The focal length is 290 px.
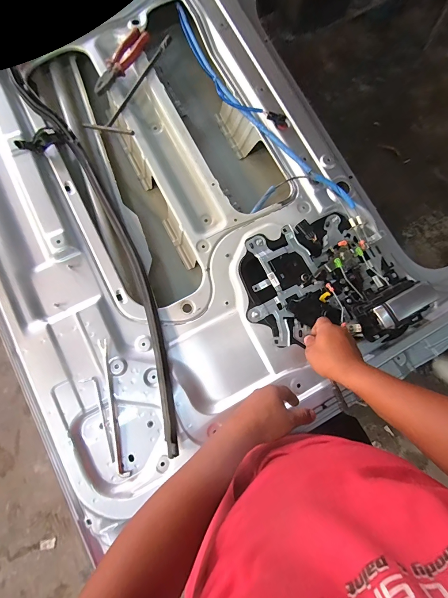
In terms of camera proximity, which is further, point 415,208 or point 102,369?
point 415,208

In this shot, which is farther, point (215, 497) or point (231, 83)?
point (231, 83)

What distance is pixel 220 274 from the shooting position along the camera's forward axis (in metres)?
0.627

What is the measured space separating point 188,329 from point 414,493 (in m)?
0.440

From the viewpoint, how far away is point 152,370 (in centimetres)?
58.4

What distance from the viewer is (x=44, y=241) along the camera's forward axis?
2.037 feet

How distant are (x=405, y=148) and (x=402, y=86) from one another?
1.055 ft

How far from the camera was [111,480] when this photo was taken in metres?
0.533

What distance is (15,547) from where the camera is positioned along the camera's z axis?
3.816ft

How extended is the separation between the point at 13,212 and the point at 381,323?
0.784m

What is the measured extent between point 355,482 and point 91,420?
0.469m

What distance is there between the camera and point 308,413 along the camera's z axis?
469 millimetres

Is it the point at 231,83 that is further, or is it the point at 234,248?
the point at 231,83

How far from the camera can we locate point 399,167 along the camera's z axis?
157.6 cm

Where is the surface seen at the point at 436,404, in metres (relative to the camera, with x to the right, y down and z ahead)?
(0.276, 0.137, 0.381)

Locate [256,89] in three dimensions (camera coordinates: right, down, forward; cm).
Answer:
(7.8, -49.5, 69.1)

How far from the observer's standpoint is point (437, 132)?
1.490 m

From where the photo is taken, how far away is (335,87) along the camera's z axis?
63.13 inches

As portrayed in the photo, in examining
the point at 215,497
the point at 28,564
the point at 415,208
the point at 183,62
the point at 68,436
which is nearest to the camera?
the point at 215,497

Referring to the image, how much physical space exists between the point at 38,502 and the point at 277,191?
59.32 inches

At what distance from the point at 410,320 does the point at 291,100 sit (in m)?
0.563

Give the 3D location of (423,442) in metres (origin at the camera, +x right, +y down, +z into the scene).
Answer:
(0.260, 0.187, 0.382)

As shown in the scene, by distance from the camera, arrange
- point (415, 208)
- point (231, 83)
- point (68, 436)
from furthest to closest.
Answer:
point (415, 208), point (231, 83), point (68, 436)
